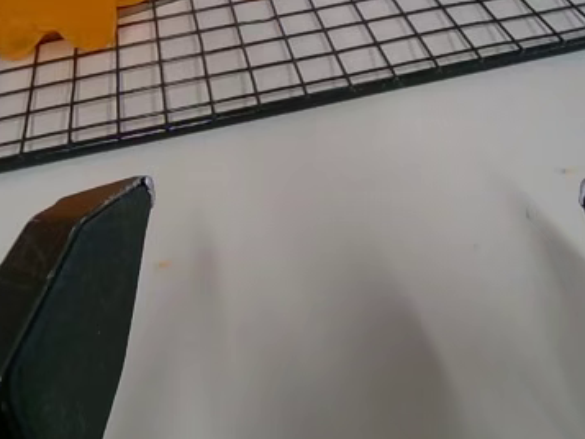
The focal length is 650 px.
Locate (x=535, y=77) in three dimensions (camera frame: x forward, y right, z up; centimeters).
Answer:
(18.1, 7.0, 4.1)

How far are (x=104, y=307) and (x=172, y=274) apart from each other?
0.226 feet

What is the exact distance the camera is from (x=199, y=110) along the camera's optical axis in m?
0.19

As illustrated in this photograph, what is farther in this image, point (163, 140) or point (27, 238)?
point (163, 140)

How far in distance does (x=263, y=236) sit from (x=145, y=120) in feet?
0.20

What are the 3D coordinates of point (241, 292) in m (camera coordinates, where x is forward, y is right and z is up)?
(0.147, -0.011, -0.016)

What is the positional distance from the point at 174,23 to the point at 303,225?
0.10 meters

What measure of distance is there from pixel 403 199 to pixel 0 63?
145 millimetres

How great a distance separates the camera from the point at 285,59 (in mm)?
194

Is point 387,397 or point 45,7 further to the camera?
point 45,7

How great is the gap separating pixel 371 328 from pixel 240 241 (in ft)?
0.13

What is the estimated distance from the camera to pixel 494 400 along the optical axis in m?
0.12

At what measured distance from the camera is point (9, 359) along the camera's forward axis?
0.204 feet

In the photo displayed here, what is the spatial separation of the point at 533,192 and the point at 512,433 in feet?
0.20

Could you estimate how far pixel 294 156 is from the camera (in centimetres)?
17.2

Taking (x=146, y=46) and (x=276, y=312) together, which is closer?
(x=276, y=312)

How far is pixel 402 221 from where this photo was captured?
0.504ft

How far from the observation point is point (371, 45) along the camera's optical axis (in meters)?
0.20

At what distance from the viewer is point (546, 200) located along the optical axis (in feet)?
0.50

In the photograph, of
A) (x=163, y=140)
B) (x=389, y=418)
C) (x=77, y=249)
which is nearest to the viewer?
(x=77, y=249)

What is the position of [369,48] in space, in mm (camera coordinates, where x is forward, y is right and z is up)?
(195, 24, 53)

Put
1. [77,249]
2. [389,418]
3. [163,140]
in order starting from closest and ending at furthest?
1. [77,249]
2. [389,418]
3. [163,140]

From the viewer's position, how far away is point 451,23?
0.20 m
